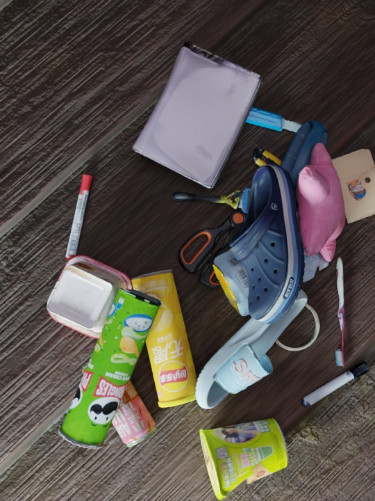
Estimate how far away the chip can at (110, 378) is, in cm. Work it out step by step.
Edge pixels: (139, 291), (77, 445)
True span across the view ~ 25.0 cm
Span in pixels = sqrt((139 - 77)**2 + (445 - 291)**2) = 166 px
Focal length ~ 640 px
Distance = focal length * true span / span in pixels = 640 * 25.0 / 166 = 96.4 cm
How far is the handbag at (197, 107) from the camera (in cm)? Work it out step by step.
Edge pixels: (226, 60), (172, 171)
True span across the view ~ 20.1 cm
Span in pixels = sqrt((226 - 172)**2 + (171 - 60)**2) = 123 px
Distance = focal length * true span / span in pixels = 640 * 20.1 / 123 = 104.6 cm
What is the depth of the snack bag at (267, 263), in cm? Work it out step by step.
Edge pixels: (284, 238), (229, 302)
True span across the view ~ 13.9 cm
Span in pixels = sqrt((284 - 229)**2 + (302 - 238)**2) = 84 px
Distance = focal length * true span / span in pixels = 640 * 13.9 / 84 = 105.9 cm
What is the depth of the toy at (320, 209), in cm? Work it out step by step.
Edge pixels: (317, 143), (329, 262)
True span across the view ~ 18.8 cm
Span in pixels = sqrt((329 - 317)**2 + (262 - 143)**2) = 120 px
Distance = focal length * true span / span in pixels = 640 * 18.8 / 120 = 100.3 cm
